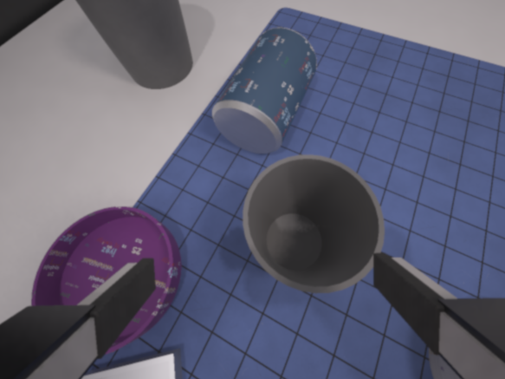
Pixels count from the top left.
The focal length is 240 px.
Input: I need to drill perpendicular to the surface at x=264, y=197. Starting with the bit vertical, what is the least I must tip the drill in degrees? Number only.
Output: 82
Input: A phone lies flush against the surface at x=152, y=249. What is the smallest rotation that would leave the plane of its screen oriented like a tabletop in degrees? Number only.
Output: 0
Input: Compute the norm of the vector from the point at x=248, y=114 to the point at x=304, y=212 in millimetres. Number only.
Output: 102
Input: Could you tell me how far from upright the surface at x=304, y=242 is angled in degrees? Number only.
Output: 90
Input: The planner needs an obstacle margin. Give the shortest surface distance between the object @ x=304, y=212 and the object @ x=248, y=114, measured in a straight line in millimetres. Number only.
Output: 50
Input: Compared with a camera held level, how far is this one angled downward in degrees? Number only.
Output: 69
